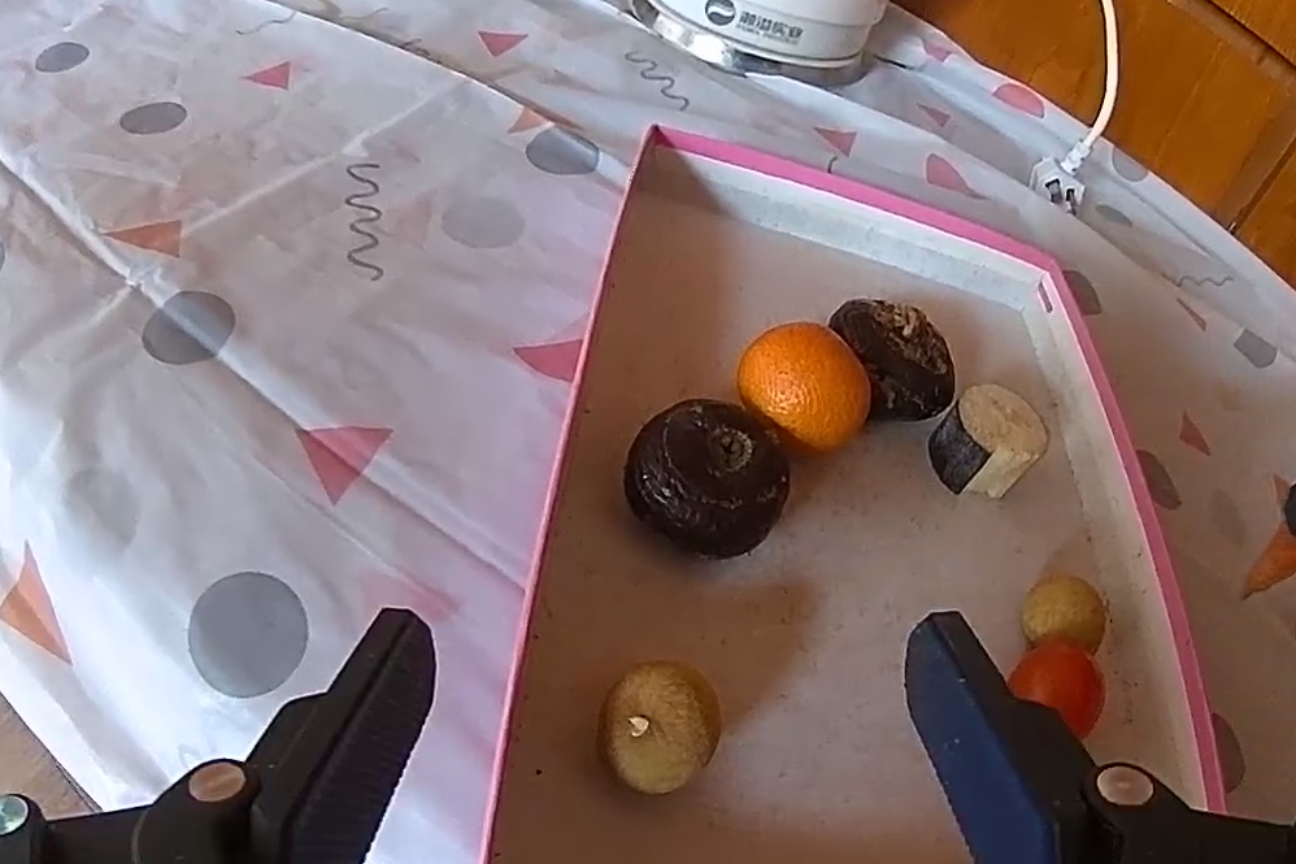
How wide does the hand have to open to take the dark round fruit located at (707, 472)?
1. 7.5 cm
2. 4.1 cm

2

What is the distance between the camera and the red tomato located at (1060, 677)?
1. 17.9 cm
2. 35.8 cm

1

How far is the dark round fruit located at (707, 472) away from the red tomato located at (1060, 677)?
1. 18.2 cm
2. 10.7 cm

2

